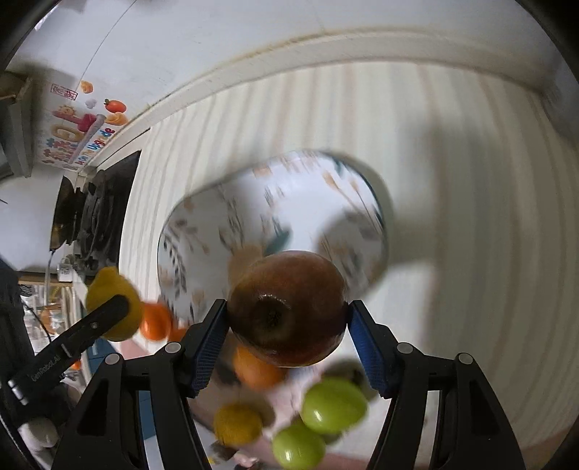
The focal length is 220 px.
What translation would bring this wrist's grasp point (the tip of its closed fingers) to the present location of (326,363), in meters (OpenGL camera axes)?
(0.036, -0.076, -0.063)

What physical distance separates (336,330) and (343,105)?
0.231 meters

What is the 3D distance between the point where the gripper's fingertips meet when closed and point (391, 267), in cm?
10.2

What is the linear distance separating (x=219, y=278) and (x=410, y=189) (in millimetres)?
220

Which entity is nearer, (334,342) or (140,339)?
(334,342)

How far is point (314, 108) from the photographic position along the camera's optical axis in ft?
0.737

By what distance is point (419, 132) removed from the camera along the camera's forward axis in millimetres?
173

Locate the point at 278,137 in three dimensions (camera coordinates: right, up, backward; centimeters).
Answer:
(-1.2, 12.7, -24.1)

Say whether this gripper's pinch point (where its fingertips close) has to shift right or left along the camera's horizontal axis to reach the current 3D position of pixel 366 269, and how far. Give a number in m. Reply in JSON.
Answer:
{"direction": "right", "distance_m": 0.060}

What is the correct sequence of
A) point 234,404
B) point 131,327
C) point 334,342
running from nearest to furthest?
point 334,342, point 131,327, point 234,404

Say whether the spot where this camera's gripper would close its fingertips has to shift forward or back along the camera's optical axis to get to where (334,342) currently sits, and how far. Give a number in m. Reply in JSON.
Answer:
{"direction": "back", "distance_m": 0.030}

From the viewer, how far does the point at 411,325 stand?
0.538 feet

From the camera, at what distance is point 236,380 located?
0.233 meters

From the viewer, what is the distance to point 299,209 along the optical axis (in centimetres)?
21.2

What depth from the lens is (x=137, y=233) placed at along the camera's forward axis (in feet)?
1.181

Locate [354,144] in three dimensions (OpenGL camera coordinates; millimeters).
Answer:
(67, 102, -201)

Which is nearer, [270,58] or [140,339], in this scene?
[270,58]

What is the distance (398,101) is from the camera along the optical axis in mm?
183

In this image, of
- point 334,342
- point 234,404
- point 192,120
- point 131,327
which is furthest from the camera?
point 192,120

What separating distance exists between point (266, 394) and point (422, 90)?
1.275 feet

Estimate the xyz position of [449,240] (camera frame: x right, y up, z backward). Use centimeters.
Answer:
(14.0, 0.4, -15.7)

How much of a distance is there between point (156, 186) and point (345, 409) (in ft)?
1.383

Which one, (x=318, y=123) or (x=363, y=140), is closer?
(x=363, y=140)

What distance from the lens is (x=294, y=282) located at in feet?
0.305

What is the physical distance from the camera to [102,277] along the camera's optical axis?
0.138 m

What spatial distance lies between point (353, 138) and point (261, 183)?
0.107 metres

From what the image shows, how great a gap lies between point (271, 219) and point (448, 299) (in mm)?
185
